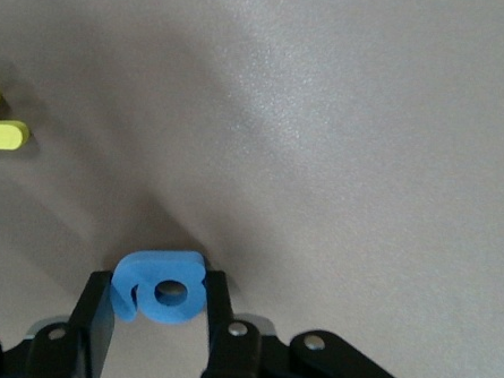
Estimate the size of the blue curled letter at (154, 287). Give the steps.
Actual span: about 3.1 cm
Edges: (112, 287), (204, 287)
Span in the image = 204 - 112 = 92 px
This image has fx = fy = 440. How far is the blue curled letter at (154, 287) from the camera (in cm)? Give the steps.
Distance = focal length * actual span / span in the image = 440 * 3.1 / 92 = 14.8 cm
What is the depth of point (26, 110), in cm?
14.3
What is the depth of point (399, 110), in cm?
14.9
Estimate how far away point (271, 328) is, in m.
0.16
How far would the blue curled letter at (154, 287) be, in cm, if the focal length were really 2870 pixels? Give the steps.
Distance = focal length * actual span / span in the image = 2870 * 3.1 / 92 = 96.7 cm
